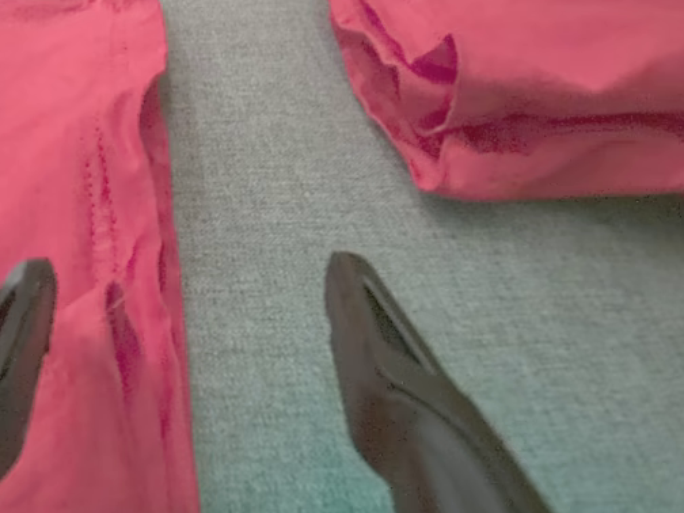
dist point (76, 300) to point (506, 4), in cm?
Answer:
As the crow flies, point (76, 300) to point (506, 4) is 12.8 cm.
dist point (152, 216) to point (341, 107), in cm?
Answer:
As the crow flies, point (152, 216) to point (341, 107) is 7.3 cm.
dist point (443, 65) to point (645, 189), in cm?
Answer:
As the crow flies, point (443, 65) to point (645, 189) is 5.2 cm.
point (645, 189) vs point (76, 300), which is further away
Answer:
Ranking point (645, 189) and point (76, 300) by depth, the farther comes out as point (645, 189).
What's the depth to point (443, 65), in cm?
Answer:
Measured from the camera, point (443, 65) is 16.8 cm away.
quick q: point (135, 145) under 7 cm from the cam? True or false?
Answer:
False.
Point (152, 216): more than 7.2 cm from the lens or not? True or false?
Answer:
True.
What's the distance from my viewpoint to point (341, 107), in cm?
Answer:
The distance from the camera to point (341, 107) is 19.2 cm.
